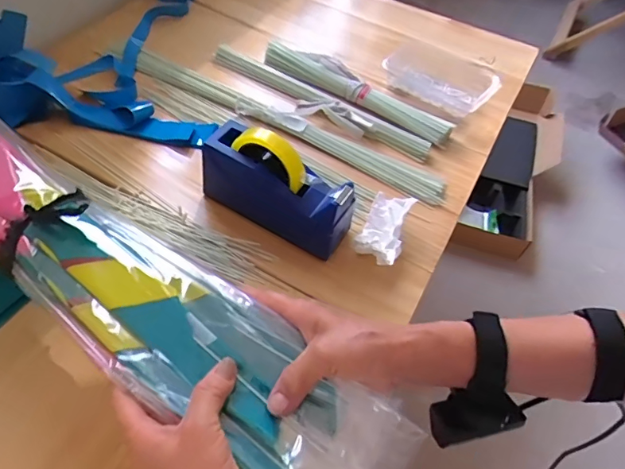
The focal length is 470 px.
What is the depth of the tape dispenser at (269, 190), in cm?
60.1
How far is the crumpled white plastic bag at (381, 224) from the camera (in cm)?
62.0
